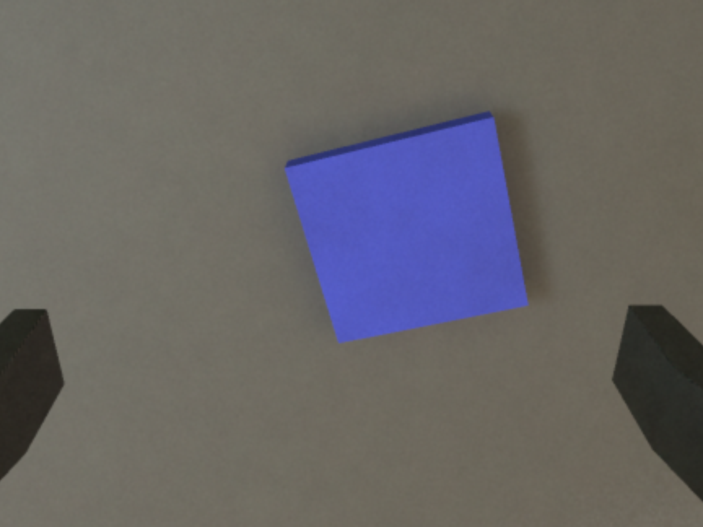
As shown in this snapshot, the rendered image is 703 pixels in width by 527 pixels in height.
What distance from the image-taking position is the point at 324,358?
25.9 cm

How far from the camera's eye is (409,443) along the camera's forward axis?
27.4 centimetres

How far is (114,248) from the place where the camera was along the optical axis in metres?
0.242

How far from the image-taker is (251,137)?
0.729 ft

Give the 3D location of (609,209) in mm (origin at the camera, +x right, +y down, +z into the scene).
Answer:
(87, -19, 228)

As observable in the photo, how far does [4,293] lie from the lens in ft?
0.827

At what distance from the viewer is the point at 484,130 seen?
21.0 cm

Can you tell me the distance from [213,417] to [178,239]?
7.8 cm

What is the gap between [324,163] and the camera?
0.216 meters

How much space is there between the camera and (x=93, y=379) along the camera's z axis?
267mm

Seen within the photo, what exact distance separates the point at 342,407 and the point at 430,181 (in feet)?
0.335

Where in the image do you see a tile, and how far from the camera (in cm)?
(410, 228), 22.5 cm

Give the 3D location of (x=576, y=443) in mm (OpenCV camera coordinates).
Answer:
(89, 71, 271)
